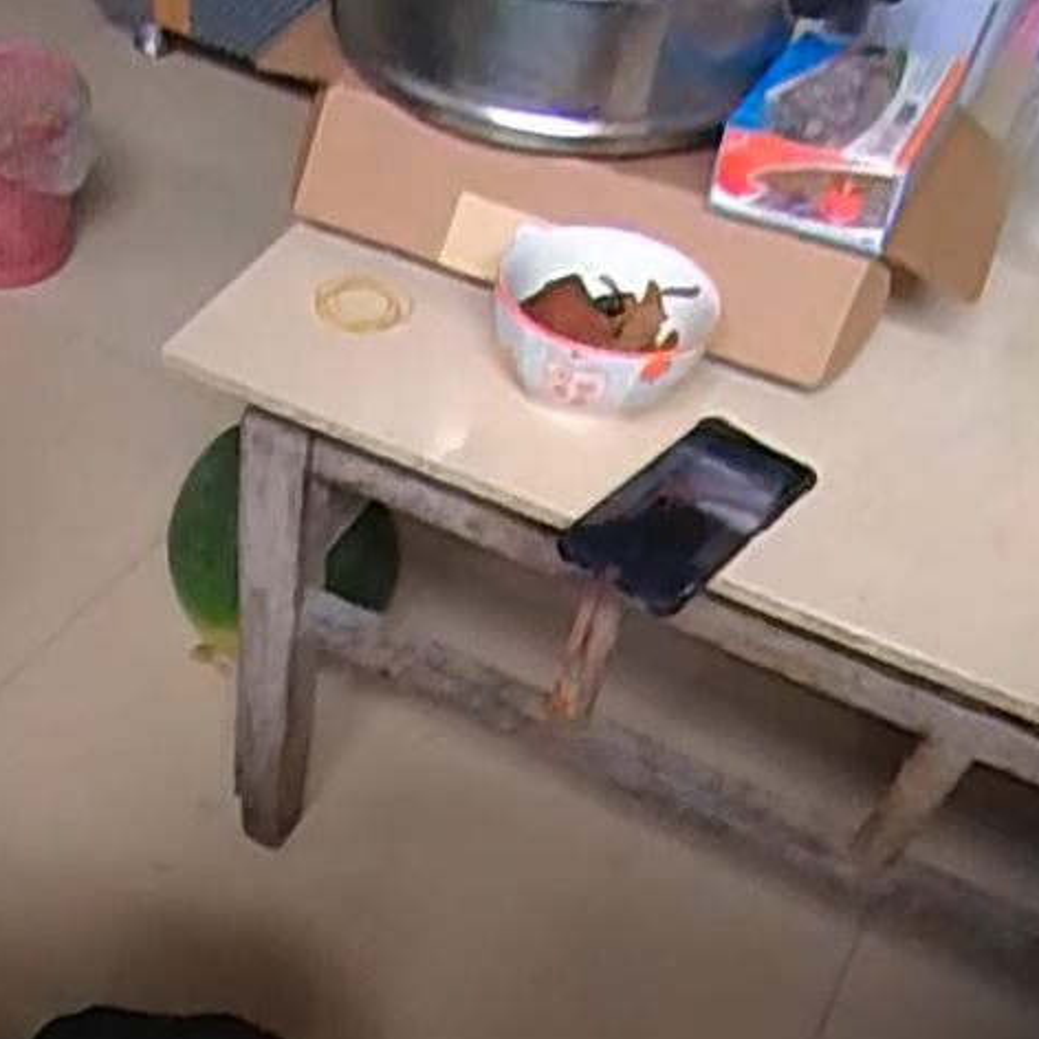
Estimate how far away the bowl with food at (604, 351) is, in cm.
81.9
